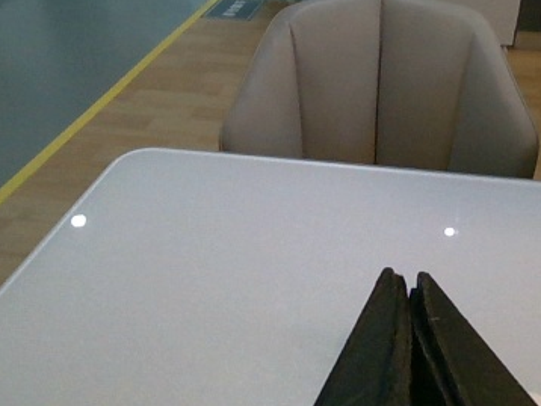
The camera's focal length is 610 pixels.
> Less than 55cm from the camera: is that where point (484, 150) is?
no
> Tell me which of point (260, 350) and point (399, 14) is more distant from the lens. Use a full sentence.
Comparing point (399, 14) and point (260, 350), the more distant object is point (399, 14).
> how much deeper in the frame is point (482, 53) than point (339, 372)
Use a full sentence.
The front-to-back separation from point (339, 372) back to point (482, 53) is 77cm.
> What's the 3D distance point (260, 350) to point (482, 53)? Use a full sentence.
Point (260, 350) and point (482, 53) sit about 55cm from each other.
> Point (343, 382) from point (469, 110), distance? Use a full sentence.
The distance separating point (343, 382) and point (469, 110) is roughly 87cm.
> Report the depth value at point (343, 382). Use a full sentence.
The z-distance from the camera to point (343, 382) is 7cm.
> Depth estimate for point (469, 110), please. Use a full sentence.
As far as I can tell, point (469, 110) is 87cm from the camera.
